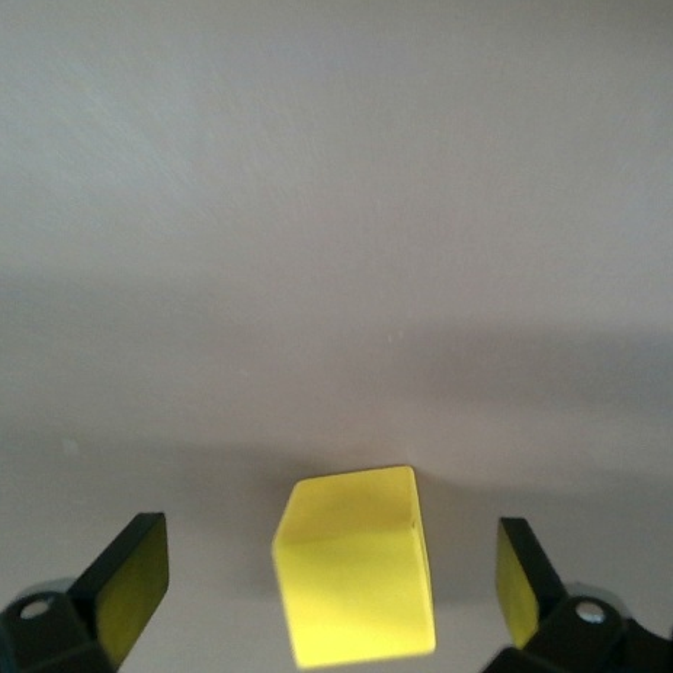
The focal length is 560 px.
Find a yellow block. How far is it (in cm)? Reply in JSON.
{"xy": [349, 542], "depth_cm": 18.5}
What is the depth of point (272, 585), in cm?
24.7
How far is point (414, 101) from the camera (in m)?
0.215
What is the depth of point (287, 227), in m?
0.223
